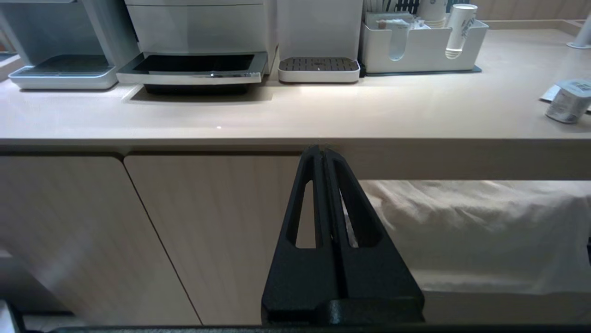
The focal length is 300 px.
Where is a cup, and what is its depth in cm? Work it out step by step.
Location: (462, 14)
Endpoints: (447, 23), (469, 29)
Apparent span = sqrt((469 - 447)^2 + (29 - 23)^2) = 23 px
Physical span ≈ 4.9 cm
Depth = focal length * physical span / apparent span = 300 * 4.9 / 23 = 63.9 cm
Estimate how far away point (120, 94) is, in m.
0.65
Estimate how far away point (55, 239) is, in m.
0.72
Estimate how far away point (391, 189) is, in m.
0.83
